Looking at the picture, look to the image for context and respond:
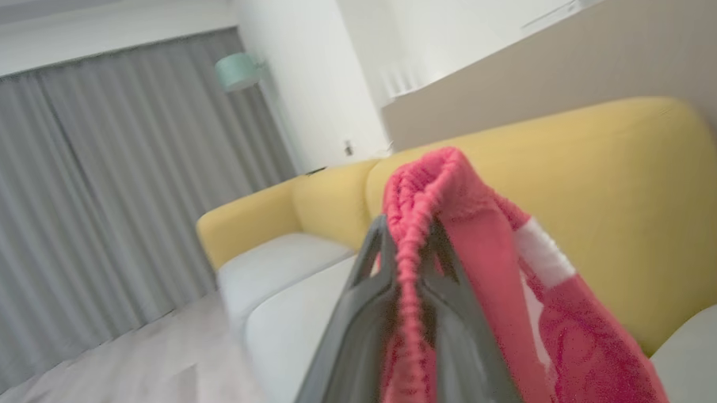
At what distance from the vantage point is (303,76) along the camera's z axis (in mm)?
2567

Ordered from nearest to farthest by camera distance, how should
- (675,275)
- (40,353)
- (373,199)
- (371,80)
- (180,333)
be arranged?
(675,275) → (373,199) → (371,80) → (180,333) → (40,353)

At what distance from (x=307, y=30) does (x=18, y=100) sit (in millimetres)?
2290

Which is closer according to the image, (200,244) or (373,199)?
(373,199)

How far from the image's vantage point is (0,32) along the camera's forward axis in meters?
2.89

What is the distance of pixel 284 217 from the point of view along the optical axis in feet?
8.93

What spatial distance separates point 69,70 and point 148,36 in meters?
0.62

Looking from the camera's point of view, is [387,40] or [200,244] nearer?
[387,40]

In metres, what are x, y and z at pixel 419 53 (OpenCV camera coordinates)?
(0.298, -0.723, 1.854)

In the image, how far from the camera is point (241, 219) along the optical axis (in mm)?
2659

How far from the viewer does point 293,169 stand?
3698 millimetres

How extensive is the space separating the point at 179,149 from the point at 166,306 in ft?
4.18

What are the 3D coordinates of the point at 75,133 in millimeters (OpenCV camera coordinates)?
(-2116, -514, 3102)

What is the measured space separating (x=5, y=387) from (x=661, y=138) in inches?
157.64

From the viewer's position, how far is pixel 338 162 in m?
2.62

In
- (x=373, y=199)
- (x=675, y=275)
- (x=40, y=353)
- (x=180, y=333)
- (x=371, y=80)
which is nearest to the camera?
(x=675, y=275)

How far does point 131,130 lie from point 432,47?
2598 mm

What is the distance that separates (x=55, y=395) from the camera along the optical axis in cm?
239.1

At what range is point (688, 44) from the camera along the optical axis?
0.67 m

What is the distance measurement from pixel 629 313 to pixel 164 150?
342.6cm

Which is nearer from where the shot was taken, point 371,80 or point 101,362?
point 371,80

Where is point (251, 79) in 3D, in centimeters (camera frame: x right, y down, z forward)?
(-83.0, -96.0, 313.5)

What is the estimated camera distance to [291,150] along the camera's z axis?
3519mm
